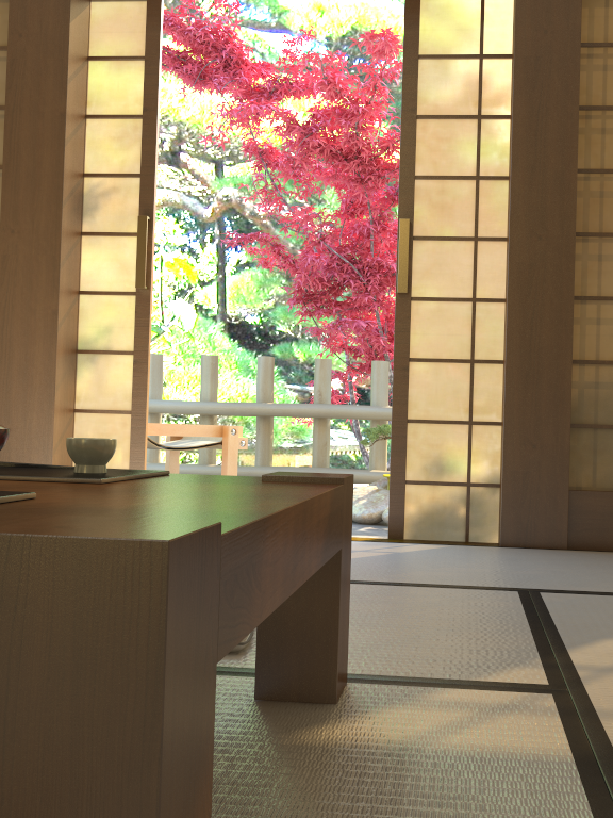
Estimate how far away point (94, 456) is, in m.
1.412
